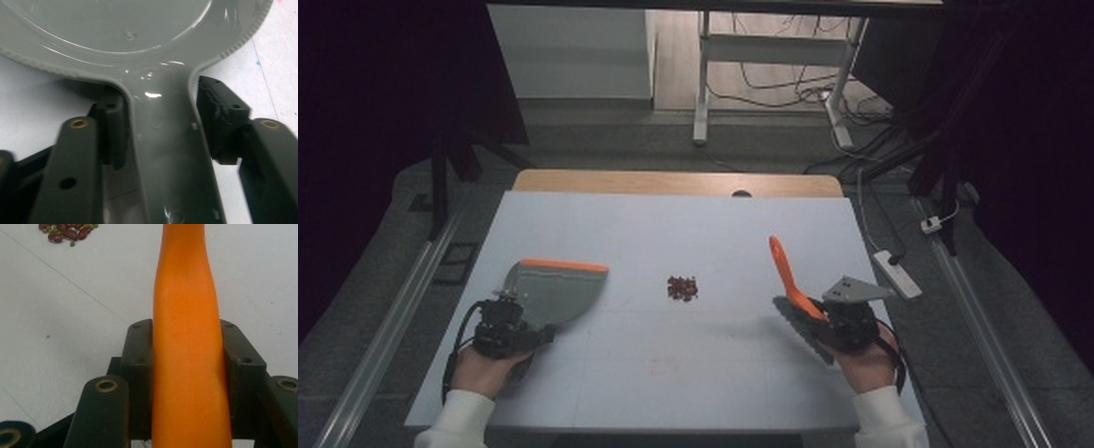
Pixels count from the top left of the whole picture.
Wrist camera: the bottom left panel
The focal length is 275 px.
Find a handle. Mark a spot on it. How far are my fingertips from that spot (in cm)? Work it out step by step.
Where the fingertips would meet: pixel (177, 347), depth ≈ 11.2 cm
Handle: pixel (186, 332), depth ≈ 9.1 cm
Forward = object depth - fingertip depth = 9.1 - 11.2 = -2.1 cm
Right of the fingertips ≈ 0.1 cm
Down from the fingertips ≈ -0.7 cm
Distance = √(forward² + right² + down²) = √((-2.1)² + 0.1² + (-0.7)²) = 2.2 cm
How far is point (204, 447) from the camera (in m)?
0.07
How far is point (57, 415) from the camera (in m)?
0.17
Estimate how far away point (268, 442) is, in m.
0.07
